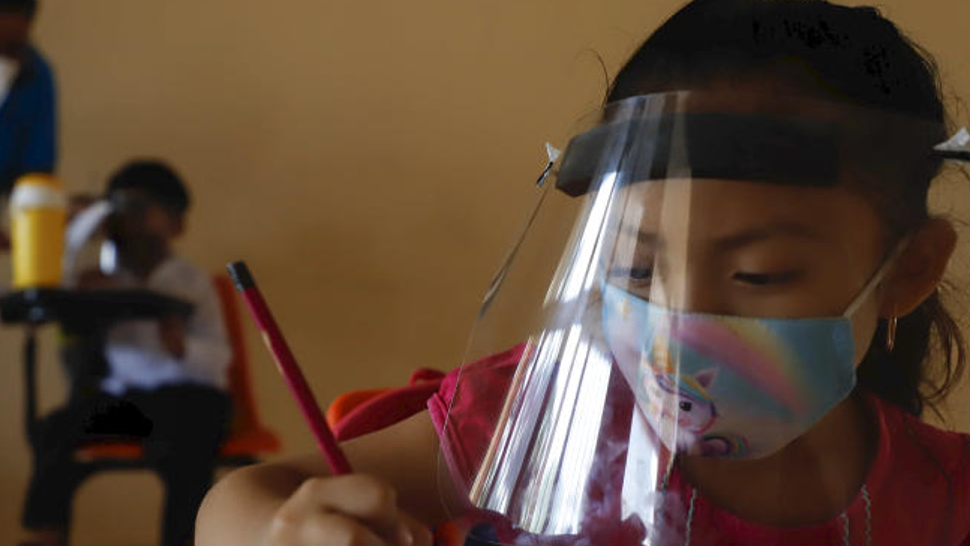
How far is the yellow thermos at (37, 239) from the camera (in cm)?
216.2
